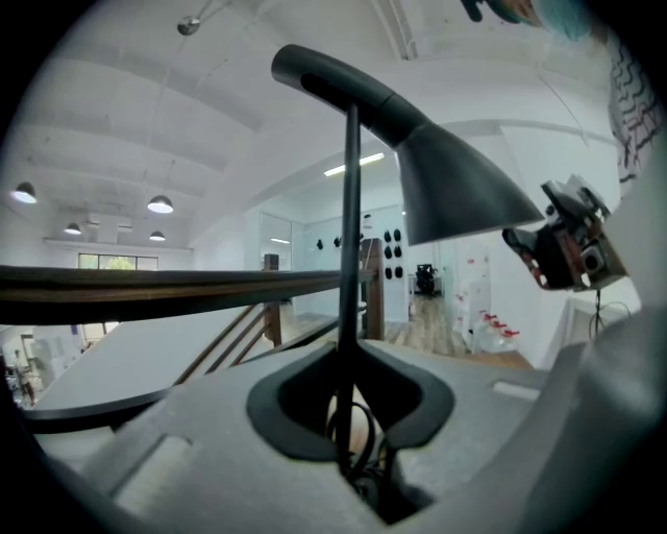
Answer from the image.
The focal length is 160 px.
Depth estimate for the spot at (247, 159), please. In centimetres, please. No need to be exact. 253 centimetres.
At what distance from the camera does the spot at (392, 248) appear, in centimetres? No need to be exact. 342 centimetres.
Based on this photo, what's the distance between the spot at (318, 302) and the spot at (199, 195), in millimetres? 4910 millimetres.
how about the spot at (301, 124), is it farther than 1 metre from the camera Yes.
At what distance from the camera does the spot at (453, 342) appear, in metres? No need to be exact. 1.99 metres.
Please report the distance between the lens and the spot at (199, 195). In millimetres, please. 3696 millimetres.
